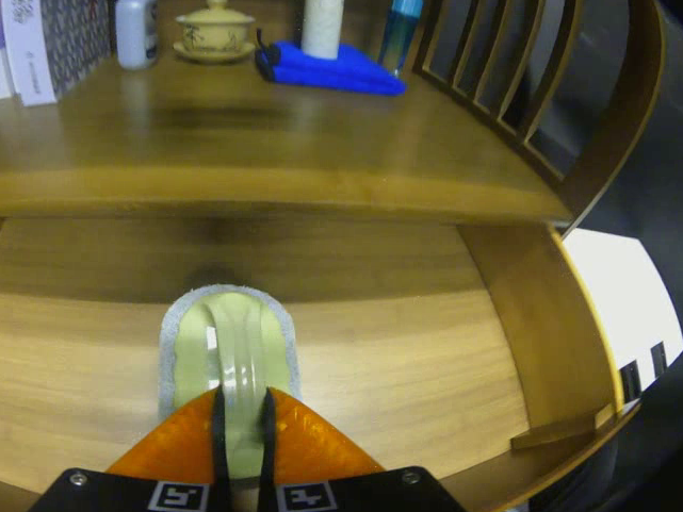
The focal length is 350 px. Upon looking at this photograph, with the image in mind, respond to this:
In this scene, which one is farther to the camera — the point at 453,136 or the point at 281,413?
the point at 453,136

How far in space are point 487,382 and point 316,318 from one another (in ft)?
0.553

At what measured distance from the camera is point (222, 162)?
0.177 m

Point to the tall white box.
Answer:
(36,2)

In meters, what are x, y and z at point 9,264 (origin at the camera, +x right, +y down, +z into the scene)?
(-0.274, 0.010, 0.194)

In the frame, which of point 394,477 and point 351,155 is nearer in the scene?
point 394,477

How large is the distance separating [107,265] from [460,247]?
34.4 centimetres

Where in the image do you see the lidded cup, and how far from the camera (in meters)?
(214, 28), 0.241 meters

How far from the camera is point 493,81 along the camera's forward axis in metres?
0.317

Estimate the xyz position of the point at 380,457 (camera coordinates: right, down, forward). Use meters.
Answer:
(0.038, 0.157, 0.204)

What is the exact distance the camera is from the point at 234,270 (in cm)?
26.6

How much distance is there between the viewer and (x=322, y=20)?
290 mm

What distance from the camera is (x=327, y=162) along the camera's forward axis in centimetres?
20.3

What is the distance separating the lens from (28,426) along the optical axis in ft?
0.432

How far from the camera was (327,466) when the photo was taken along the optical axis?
0.262 ft

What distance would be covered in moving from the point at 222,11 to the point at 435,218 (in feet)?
0.964

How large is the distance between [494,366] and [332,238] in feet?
0.671

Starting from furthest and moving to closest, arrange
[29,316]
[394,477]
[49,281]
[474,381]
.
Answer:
[474,381], [49,281], [29,316], [394,477]

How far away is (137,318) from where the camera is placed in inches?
8.46
